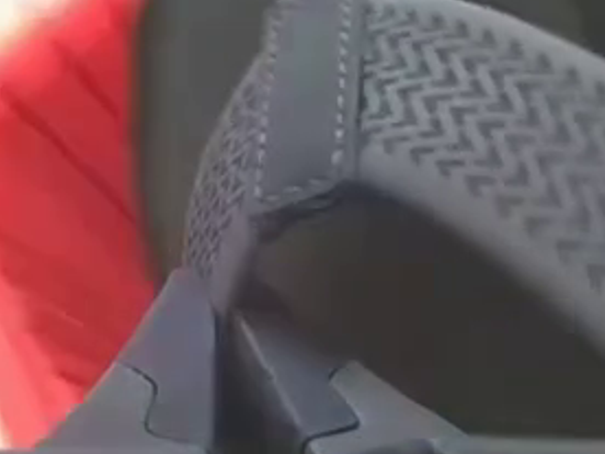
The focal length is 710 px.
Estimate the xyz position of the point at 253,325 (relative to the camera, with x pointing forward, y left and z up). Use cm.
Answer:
(8.6, 0.6, -1.2)

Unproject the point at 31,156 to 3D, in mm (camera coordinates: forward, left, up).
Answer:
(330, 132, 34)

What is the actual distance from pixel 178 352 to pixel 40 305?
0.758ft

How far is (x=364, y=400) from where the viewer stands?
7.1 centimetres

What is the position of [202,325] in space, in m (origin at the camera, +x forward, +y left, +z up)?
(0.085, 0.012, -0.012)

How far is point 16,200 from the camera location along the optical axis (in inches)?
12.85

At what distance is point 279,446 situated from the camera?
71 millimetres

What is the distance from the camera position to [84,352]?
0.291 m

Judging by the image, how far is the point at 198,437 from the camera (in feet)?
0.201

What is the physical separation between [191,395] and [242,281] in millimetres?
28

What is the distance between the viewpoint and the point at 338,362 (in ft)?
0.258

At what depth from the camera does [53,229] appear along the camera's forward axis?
0.348m

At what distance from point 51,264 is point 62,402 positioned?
115mm

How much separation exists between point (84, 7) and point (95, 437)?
290mm

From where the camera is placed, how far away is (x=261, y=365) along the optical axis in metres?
0.077

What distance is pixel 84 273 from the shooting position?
1.168 feet
